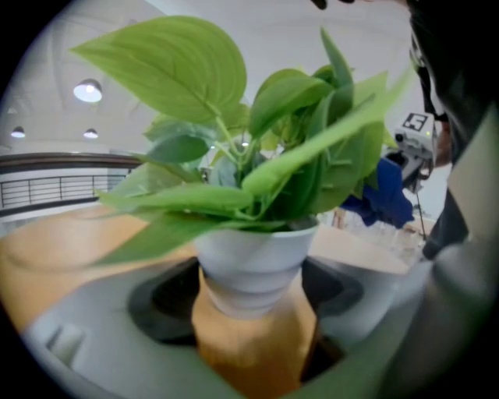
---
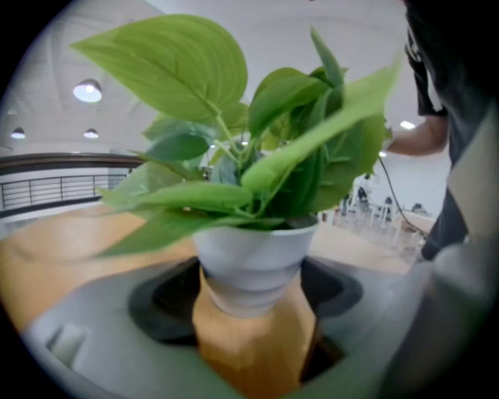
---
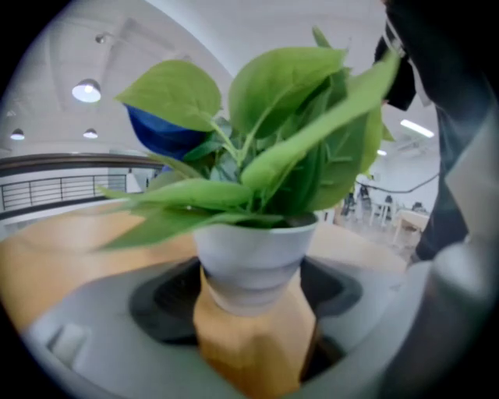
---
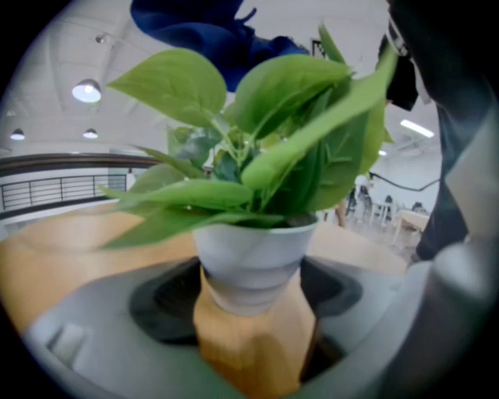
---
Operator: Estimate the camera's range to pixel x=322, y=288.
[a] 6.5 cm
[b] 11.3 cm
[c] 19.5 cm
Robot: a
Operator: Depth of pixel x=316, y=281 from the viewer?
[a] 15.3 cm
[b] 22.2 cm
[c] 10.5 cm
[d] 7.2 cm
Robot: d
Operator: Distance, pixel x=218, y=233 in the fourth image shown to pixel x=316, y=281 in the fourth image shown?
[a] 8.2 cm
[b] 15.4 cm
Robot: a
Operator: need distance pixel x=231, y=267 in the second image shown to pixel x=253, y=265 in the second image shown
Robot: 1.6 cm.
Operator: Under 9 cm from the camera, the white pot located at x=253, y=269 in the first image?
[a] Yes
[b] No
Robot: a
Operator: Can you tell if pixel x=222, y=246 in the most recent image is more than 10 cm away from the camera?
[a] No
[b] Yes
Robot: a
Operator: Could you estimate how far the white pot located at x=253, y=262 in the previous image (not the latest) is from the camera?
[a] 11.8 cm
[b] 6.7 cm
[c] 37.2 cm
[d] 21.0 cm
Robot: b
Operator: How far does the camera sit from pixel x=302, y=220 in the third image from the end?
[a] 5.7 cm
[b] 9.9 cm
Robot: b
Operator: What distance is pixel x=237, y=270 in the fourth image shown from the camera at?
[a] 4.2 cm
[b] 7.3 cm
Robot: b
